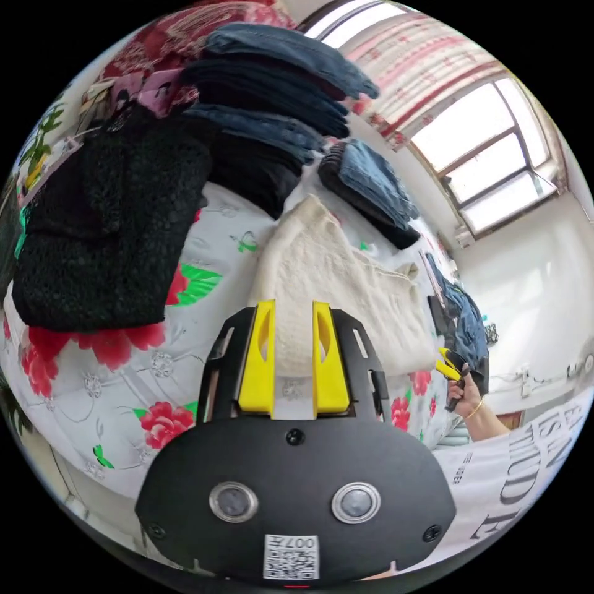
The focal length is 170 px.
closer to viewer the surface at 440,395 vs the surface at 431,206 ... surface at 440,395
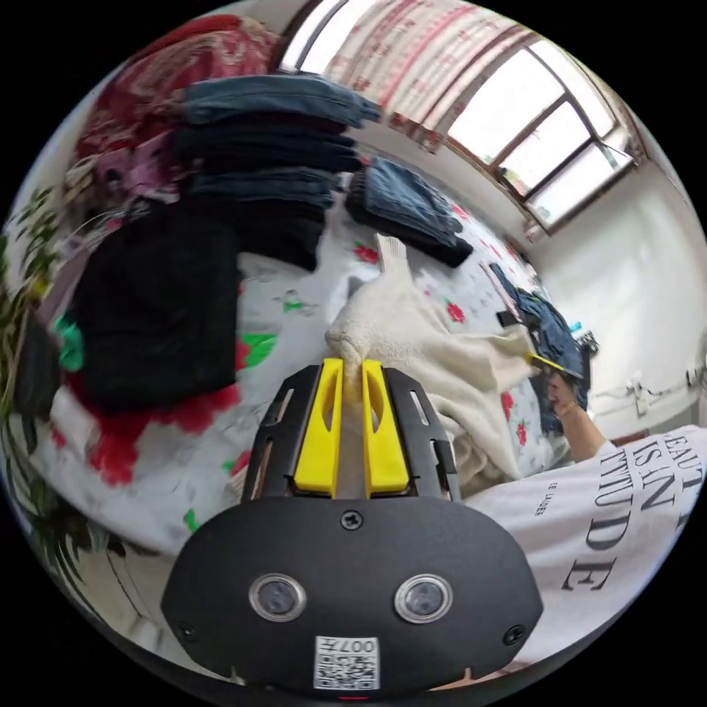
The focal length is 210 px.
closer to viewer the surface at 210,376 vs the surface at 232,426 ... surface at 210,376
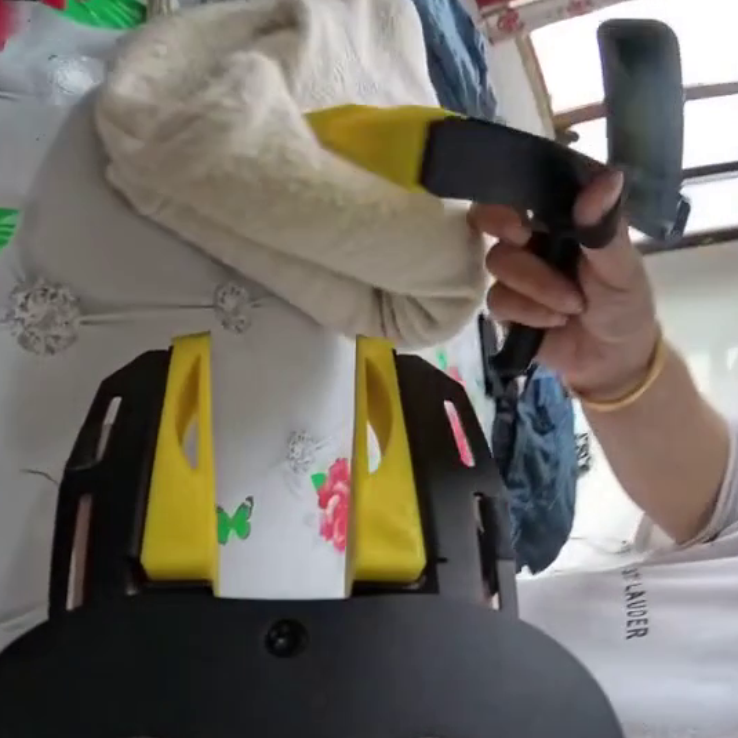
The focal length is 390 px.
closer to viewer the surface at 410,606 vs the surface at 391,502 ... surface at 410,606
